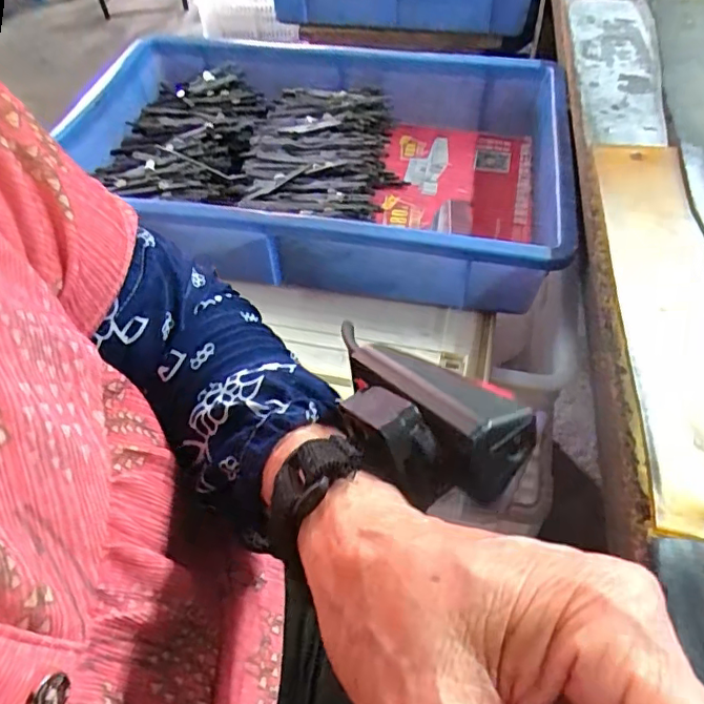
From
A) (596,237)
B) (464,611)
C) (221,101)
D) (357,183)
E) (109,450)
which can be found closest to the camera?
(464,611)

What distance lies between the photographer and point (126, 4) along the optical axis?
2.392 metres

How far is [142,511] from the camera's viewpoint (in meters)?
0.221

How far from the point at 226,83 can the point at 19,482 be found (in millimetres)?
520

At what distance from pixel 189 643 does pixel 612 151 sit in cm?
39.0

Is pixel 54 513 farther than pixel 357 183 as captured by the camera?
No

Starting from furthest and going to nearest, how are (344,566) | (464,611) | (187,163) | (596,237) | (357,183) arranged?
(187,163) > (357,183) > (596,237) > (344,566) > (464,611)

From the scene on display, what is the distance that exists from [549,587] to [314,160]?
16.78 inches

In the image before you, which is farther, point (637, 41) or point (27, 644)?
point (637, 41)

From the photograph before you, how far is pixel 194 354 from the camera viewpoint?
272mm

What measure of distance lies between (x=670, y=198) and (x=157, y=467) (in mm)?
346

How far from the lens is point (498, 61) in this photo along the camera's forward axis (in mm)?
563

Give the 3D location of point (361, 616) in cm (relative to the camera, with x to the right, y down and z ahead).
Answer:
(0.2, 6.4, 14.1)

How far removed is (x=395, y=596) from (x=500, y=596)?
0.024 metres

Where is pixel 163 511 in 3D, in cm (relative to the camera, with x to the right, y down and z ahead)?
(-7.6, 6.4, 23.5)

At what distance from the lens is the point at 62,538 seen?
18.7 cm

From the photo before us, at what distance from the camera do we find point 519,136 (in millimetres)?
610

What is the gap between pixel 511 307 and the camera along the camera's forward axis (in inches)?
17.47

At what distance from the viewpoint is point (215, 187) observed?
20.35 inches

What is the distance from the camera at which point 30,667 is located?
0.560ft

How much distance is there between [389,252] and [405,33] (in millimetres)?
587

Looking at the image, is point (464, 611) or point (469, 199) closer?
point (464, 611)

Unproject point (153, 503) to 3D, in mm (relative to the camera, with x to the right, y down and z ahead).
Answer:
(-78, 59, 229)
